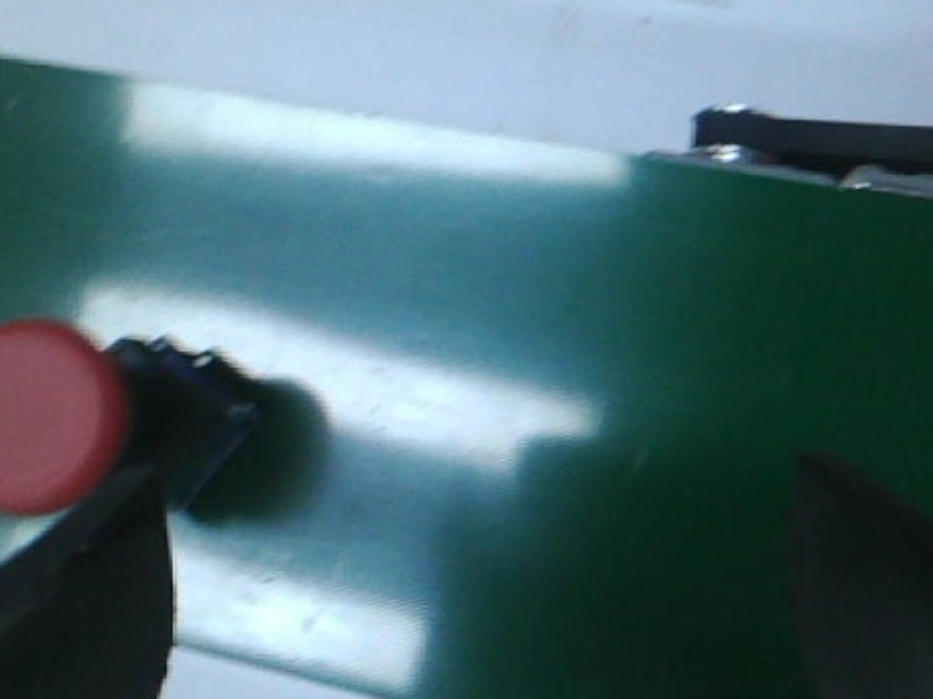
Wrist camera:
- Guess how far the red button is from the lens. Use millimetres.
= 167
- Which direction, left or right, aligns the end effector with the red button?
= left
